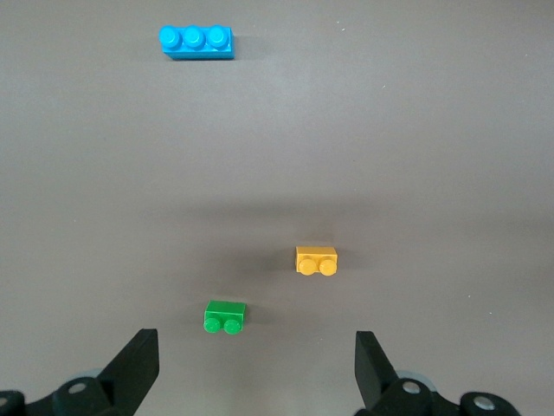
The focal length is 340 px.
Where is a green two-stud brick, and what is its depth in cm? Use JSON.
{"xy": [223, 315], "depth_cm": 54.3}
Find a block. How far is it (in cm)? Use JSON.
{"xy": [191, 42], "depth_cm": 44.8}
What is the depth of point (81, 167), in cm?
52.6
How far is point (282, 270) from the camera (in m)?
0.567
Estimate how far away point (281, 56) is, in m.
0.492
